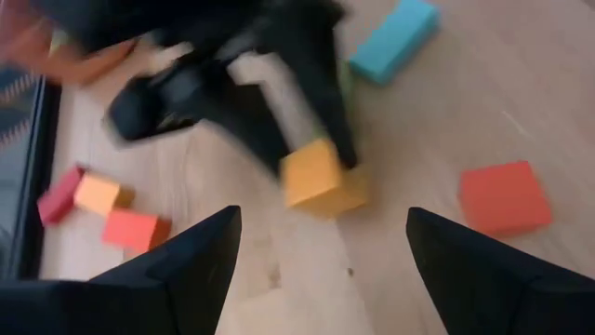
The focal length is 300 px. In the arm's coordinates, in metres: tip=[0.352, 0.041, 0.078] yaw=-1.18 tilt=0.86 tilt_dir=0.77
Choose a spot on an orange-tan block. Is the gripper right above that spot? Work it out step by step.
Orange-tan block: at (325, 190)
Going straight down, the gripper lands at: (372, 255)
Offset right in the image ≈ -0.009 m
Offset up in the image ≈ 0.023 m
Image right, in the arm's axes = (cos(yaw), sin(yaw)) = (cos(-1.18), sin(-1.18)) = (0.381, -0.925)
Image up, in the arm's axes = (-sin(yaw), cos(yaw)) = (0.925, 0.381)
Move = offset right * image right + offset up * image up = -0.009 * (0.381, -0.925) + 0.023 * (0.925, 0.381) = (0.018, 0.017) m
Target = tip + move = (0.352, 0.041) + (0.018, 0.017) = (0.370, 0.058) m
Length of the move = sqrt(0.018^2 + 0.017^2) = 0.025 m
Lined up (within 0.02 m)? 0.025 >= 0.02, so no
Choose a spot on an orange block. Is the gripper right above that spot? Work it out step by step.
Orange block: at (137, 231)
Going straight down, the gripper lands at: (372, 255)
Offset right in the image ≈ -0.182 m
Offset up in the image ≈ 0.028 m
Image right, in the arm's axes = (cos(yaw), sin(yaw)) = (cos(-1.18), sin(-1.18)) = (0.381, -0.925)
Image up, in the arm's axes = (-sin(yaw), cos(yaw)) = (0.925, 0.381)
Move = offset right * image right + offset up * image up = -0.182 * (0.381, -0.925) + 0.028 * (0.925, 0.381) = (-0.043, 0.179) m
Target = tip + move = (0.352, 0.041) + (-0.043, 0.179) = (0.309, 0.220) m
Length of the move = sqrt((-0.043)^2 + 0.179^2) = 0.184 m
Lined up (within 0.02 m)? 0.184 >= 0.02, so no
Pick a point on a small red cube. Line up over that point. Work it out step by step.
Small red cube: at (57, 200)
Going straight down, the gripper lands at: (372, 255)
Offset right in the image ≈ -0.302 m
Offset up in the image ≈ 0.069 m
Image right, in the arm's axes = (cos(yaw), sin(yaw)) = (cos(-1.18), sin(-1.18)) = (0.381, -0.925)
Image up, in the arm's axes = (-sin(yaw), cos(yaw)) = (0.925, 0.381)
Move = offset right * image right + offset up * image up = -0.302 * (0.381, -0.925) + 0.069 * (0.925, 0.381) = (-0.051, 0.306) m
Target = tip + move = (0.352, 0.041) + (-0.051, 0.306) = (0.301, 0.347) m
Length of the move = sqrt((-0.051)^2 + 0.306^2) = 0.310 m
Lined up before the move (within 0.02 m)? 0.310 >= 0.02, so no
